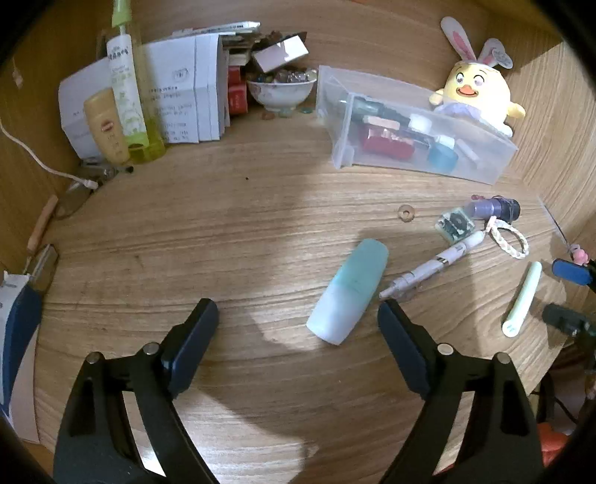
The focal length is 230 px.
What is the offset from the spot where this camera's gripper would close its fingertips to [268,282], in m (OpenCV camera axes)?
(-0.017, -0.010, 0.005)

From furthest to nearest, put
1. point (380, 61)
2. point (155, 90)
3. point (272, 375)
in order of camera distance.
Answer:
point (380, 61)
point (155, 90)
point (272, 375)

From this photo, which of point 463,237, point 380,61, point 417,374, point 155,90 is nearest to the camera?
point 417,374

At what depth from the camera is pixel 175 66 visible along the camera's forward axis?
163 mm

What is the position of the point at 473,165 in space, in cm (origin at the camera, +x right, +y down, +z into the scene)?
(22.1, -9.4, 21.2)

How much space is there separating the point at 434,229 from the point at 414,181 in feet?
0.230

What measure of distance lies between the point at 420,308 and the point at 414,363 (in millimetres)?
67

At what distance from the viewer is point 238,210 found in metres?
0.172

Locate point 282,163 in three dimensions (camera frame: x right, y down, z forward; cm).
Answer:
(-1.5, -7.6, 21.6)

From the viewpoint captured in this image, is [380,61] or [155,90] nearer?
[155,90]

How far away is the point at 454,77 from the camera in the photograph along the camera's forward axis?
28.3 cm

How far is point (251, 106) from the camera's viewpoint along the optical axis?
32.0 cm

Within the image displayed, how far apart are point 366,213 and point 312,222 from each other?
4.6 cm

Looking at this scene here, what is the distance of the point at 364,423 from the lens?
84mm

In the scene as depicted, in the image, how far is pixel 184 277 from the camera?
0.133 m

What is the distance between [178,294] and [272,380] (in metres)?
0.076

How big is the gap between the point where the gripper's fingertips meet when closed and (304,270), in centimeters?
2.0

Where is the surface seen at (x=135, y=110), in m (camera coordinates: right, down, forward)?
(-0.172, -0.138, 0.168)

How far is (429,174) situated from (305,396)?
0.254 metres

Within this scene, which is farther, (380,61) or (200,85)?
(380,61)

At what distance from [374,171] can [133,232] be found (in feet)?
0.763

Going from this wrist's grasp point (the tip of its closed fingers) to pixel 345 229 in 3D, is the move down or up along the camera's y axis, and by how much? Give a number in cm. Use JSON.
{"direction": "up", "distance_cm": 4.3}

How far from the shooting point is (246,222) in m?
0.165

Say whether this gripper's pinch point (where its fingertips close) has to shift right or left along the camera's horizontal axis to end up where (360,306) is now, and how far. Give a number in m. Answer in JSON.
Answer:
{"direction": "right", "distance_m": 0.033}

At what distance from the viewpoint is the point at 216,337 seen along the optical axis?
11.1 cm

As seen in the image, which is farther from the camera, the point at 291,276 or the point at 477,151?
the point at 477,151

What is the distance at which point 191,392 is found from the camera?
0.090 meters
